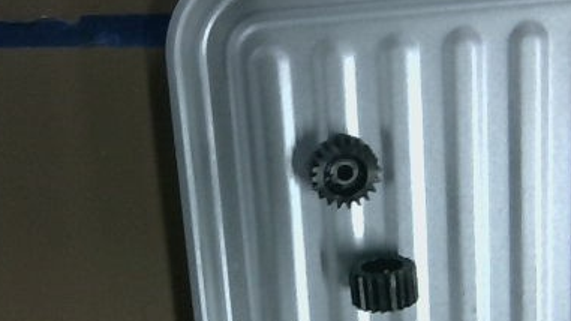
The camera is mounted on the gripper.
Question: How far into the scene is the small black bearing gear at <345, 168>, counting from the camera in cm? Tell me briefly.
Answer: Looks like 21.6 centimetres.

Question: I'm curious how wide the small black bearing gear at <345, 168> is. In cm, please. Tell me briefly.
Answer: Looks like 2.1 centimetres.

